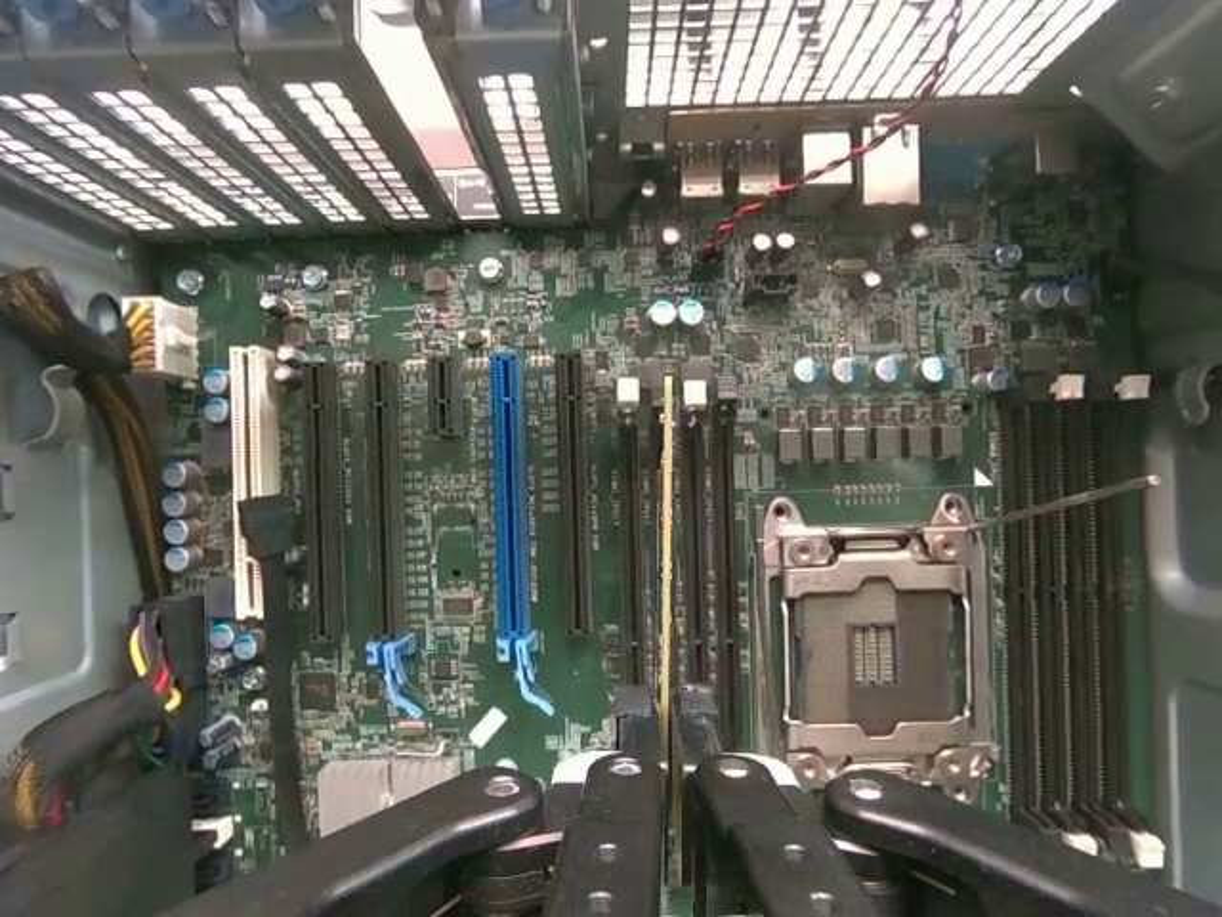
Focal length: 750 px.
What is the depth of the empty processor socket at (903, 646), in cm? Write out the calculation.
Actual span ~ 6.8 cm
Edges: (783, 648), (990, 646)
Apparent span = sqrt((990 - 783)**2 + (648 - 646)**2) = 207 px
Depth = focal length * actual span / apparent span = 750 * 6.8 / 207 = 24.6 cm
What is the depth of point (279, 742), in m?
0.240
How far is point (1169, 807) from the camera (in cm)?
23.9
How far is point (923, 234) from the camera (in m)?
0.236
